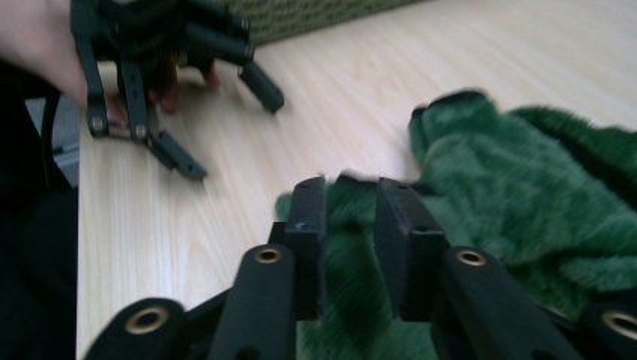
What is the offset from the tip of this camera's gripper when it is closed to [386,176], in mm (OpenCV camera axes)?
(38, -9, 111)

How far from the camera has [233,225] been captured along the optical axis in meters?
0.210

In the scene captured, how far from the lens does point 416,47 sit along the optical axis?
1.024ft

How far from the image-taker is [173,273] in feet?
0.636

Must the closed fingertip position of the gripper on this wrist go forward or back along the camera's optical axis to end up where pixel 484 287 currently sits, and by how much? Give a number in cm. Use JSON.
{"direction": "back", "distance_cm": 5.3}

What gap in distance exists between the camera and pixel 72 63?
8.41 inches

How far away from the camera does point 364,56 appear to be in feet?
1.017

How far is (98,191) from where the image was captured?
23.7 centimetres

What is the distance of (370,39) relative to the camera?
32.7 cm

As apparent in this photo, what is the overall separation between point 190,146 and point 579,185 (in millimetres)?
250

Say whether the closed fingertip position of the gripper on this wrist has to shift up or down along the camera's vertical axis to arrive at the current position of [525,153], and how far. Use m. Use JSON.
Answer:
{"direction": "up", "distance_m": 0.020}

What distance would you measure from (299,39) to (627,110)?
284mm

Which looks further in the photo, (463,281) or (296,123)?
(296,123)

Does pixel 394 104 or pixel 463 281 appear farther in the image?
pixel 394 104

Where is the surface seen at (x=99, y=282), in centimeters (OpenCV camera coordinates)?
(-13.0, 6.2, 19.4)

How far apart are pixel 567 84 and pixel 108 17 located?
13.30 inches

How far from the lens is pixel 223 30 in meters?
0.244

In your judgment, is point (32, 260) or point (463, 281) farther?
point (32, 260)

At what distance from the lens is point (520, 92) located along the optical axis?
0.264m

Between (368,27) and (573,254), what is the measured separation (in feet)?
0.916

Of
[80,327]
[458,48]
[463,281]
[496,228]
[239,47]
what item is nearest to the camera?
[463,281]

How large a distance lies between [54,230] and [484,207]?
0.355m

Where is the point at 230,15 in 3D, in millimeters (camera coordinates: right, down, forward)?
(-65, -123, 243)

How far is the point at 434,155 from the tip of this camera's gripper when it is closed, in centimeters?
8.8

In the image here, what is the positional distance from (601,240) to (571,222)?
0.016 metres

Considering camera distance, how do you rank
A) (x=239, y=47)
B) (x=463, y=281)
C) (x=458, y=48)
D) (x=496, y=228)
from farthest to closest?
(x=458, y=48)
(x=239, y=47)
(x=496, y=228)
(x=463, y=281)

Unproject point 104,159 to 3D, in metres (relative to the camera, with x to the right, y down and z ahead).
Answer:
(-0.169, -0.016, 0.257)
